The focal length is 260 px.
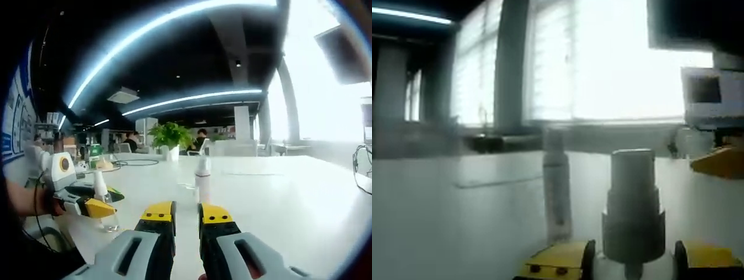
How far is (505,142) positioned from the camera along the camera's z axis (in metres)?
1.85

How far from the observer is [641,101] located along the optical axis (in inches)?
61.48

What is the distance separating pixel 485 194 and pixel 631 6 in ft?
5.31

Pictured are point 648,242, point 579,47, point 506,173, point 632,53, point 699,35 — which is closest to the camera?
point 648,242

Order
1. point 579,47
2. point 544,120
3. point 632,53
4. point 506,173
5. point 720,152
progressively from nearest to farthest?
point 720,152
point 506,173
point 632,53
point 579,47
point 544,120

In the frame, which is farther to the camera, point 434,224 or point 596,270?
point 434,224

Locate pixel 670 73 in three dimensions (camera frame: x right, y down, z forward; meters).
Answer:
(0.649, -0.393, 1.393)

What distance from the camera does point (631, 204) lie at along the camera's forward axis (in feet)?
0.28

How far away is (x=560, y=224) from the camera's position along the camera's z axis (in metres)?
0.28

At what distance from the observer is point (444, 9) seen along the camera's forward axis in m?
3.63

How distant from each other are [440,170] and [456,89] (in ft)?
12.01

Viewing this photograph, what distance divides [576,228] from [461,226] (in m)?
0.15

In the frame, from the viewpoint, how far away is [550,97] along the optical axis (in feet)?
7.35

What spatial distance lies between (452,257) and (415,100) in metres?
5.72

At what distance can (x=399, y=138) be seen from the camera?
108.2 centimetres

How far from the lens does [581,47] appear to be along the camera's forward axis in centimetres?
194.0

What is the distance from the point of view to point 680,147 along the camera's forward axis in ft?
2.97

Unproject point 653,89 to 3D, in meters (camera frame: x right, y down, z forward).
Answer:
(0.572, -0.308, 1.488)

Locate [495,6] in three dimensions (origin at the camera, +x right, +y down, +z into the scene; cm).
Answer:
(-92.5, -173.8, 314.2)

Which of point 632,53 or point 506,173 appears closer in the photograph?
point 506,173

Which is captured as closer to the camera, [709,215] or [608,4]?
[709,215]

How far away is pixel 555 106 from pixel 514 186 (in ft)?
5.52

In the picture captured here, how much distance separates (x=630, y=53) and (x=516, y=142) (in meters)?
1.01
